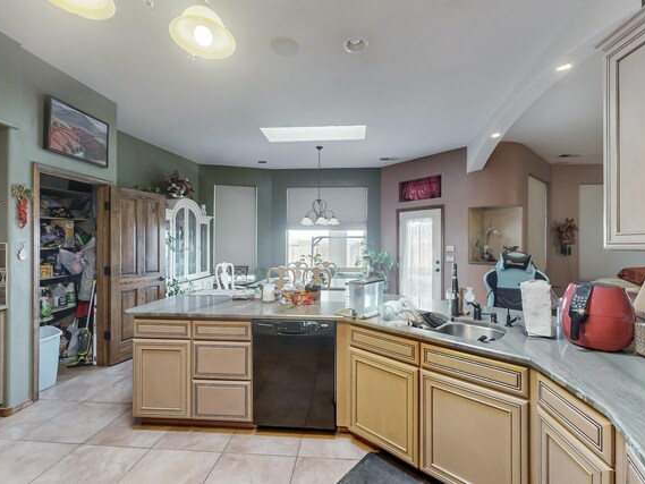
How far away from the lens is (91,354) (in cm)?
358

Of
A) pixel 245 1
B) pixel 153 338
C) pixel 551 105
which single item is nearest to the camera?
pixel 245 1

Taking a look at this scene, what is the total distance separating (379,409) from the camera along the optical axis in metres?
2.08

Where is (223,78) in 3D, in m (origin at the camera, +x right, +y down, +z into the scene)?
(-0.87, -1.44, 2.89)

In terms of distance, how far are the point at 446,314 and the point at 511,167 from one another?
357cm

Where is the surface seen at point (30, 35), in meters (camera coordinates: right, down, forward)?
(-2.11, -1.49, 2.33)

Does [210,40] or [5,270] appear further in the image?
[5,270]

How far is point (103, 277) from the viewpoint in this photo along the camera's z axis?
338 centimetres

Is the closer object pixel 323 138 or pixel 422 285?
pixel 323 138

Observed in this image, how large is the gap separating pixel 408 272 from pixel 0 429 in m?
5.38

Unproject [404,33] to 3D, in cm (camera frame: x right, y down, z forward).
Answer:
(56, -144, 230)

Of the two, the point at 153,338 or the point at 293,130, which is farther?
the point at 293,130

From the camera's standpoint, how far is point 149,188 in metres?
4.67

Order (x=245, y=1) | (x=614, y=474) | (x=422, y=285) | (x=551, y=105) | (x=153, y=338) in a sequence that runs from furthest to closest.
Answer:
1. (x=422, y=285)
2. (x=551, y=105)
3. (x=153, y=338)
4. (x=245, y=1)
5. (x=614, y=474)

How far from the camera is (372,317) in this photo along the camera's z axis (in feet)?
7.31

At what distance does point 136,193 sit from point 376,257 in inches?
160

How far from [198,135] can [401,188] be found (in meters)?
3.54

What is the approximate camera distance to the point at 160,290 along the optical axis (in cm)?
404

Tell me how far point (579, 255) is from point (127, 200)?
7.24 metres

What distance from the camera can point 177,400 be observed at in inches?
92.4

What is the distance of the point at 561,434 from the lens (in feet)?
4.18

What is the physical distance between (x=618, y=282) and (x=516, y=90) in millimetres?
3480

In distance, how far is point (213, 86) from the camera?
3.05m
